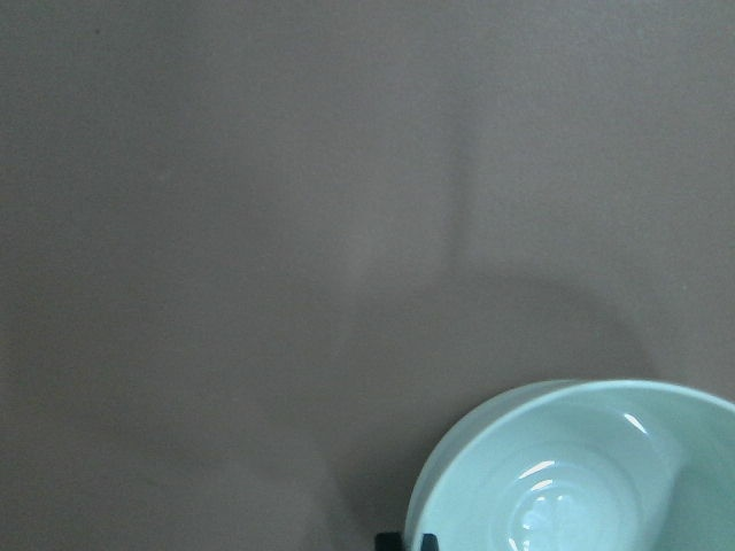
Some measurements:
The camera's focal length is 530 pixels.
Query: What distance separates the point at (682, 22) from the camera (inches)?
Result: 6.3 in
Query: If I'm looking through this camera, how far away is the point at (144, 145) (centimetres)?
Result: 15.5 cm
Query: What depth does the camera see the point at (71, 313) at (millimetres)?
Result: 159 mm
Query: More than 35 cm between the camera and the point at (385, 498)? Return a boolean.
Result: false
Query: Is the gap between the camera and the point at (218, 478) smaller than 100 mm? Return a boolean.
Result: false
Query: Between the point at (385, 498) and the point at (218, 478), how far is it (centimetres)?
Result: 5.3 cm
